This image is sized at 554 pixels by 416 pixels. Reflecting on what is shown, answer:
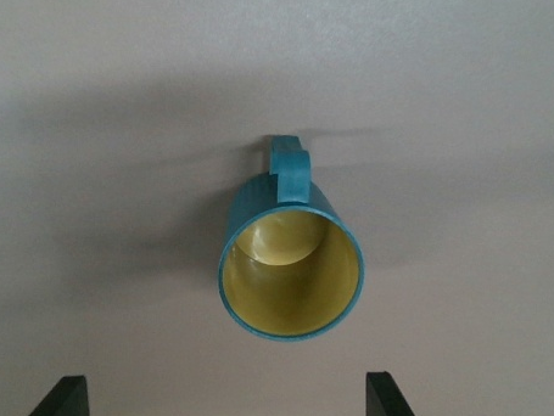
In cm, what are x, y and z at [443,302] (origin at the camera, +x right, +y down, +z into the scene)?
(13.2, 7.5, 37.8)

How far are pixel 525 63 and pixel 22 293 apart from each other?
0.401m

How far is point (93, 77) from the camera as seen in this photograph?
30.8 centimetres

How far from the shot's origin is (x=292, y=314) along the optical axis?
30.2 centimetres

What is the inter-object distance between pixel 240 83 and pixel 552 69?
0.695ft

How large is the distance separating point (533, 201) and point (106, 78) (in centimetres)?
31.8

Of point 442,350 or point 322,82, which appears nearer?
point 322,82

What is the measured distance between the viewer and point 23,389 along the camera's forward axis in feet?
1.261

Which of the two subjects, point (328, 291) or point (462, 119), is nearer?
point (328, 291)

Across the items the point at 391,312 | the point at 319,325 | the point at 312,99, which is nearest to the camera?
the point at 319,325

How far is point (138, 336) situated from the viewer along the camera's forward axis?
0.373 m

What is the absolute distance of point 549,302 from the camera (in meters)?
0.383

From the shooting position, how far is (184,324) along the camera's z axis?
1.221ft

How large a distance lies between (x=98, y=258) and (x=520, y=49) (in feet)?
1.091

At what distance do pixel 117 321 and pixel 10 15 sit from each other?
23.1 centimetres

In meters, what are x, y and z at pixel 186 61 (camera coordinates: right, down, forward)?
(-0.060, -0.097, 0.309)

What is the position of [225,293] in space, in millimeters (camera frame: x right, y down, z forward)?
(-30, 49, 270)

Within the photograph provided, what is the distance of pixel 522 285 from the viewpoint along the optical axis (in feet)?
1.237

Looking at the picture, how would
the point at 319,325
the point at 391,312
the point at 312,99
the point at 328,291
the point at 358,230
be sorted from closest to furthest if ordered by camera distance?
the point at 319,325, the point at 328,291, the point at 312,99, the point at 358,230, the point at 391,312

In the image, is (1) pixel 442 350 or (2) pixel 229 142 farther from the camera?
(1) pixel 442 350

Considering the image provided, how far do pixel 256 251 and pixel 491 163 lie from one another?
7.13 inches

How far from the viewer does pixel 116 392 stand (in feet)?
1.278

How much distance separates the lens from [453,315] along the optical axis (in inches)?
15.08
